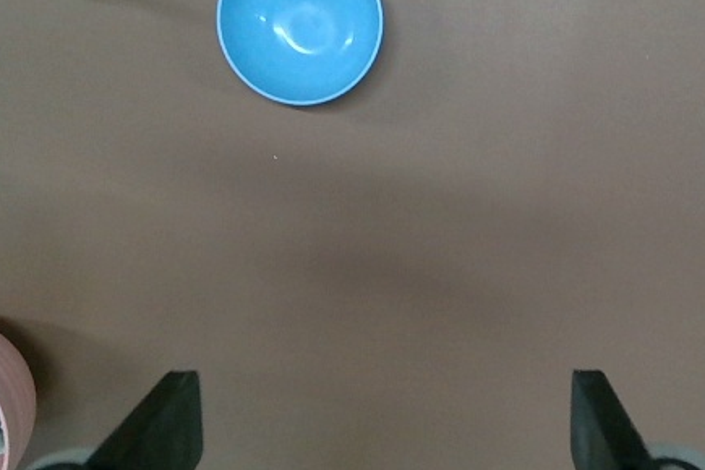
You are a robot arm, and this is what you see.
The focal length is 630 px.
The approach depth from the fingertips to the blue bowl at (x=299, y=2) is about 15 in.
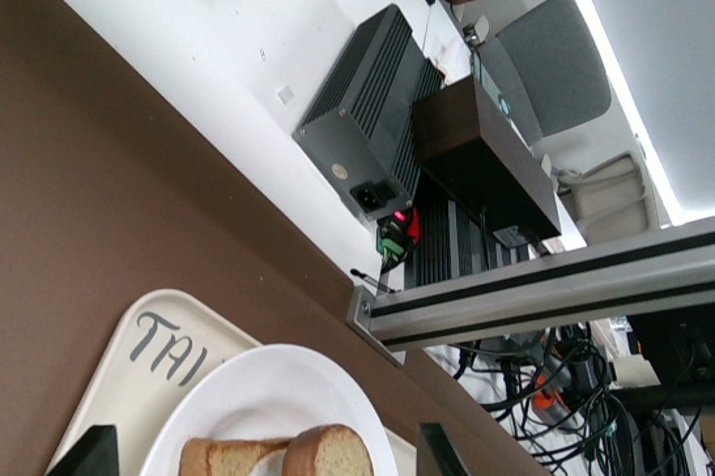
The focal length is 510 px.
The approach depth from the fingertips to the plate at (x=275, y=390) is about 6 in.
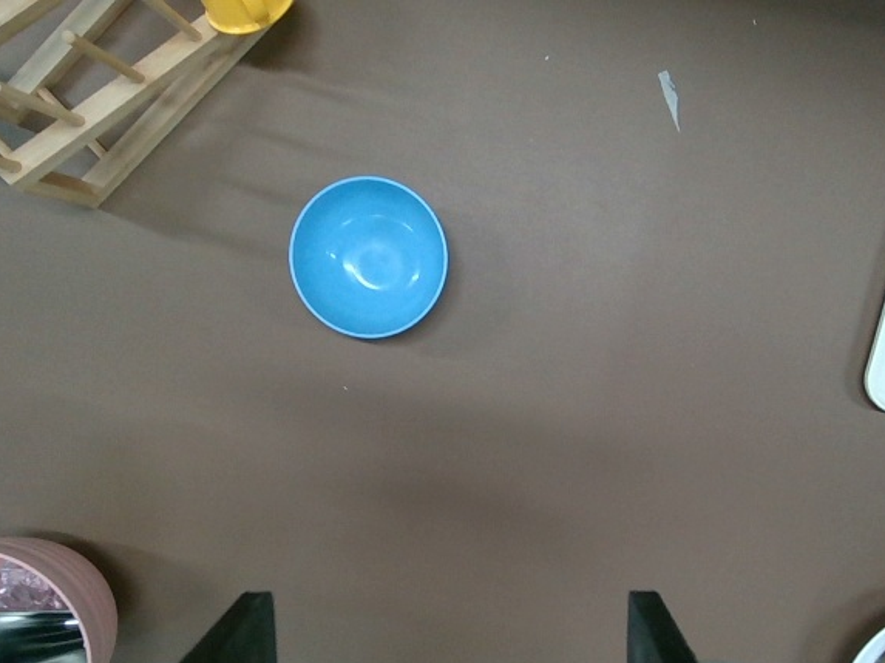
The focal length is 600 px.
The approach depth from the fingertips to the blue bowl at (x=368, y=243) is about 15 in.
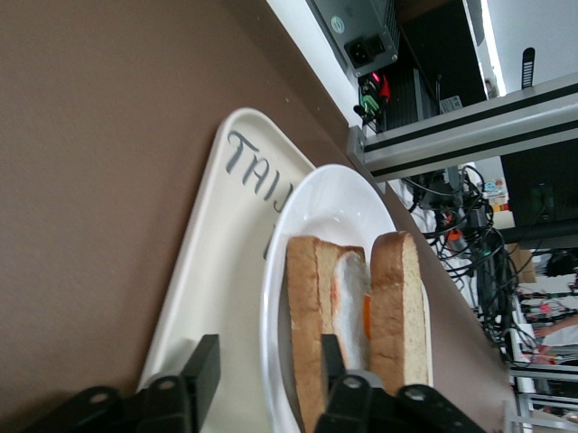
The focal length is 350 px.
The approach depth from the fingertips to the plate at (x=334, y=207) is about 4 in.
